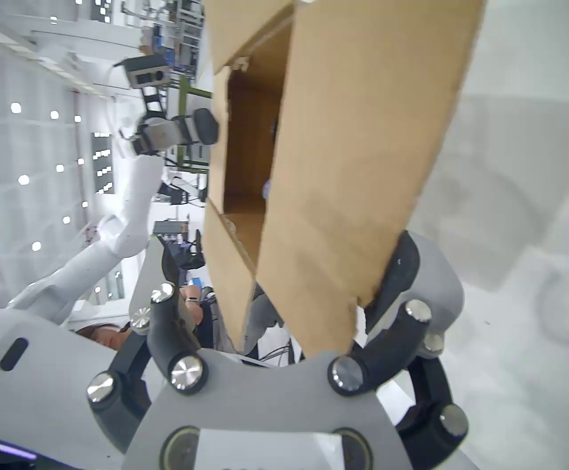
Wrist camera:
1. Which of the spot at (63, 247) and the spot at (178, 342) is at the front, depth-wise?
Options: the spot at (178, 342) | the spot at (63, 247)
the spot at (178, 342)
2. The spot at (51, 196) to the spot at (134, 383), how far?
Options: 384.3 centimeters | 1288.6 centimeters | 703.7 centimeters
703.7 centimeters
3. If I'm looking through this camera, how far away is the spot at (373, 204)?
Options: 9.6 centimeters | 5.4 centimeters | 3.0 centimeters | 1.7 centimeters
9.6 centimeters
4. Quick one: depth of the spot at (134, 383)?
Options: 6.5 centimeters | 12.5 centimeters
6.5 centimeters
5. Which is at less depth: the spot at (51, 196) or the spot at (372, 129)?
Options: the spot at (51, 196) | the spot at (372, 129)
the spot at (372, 129)
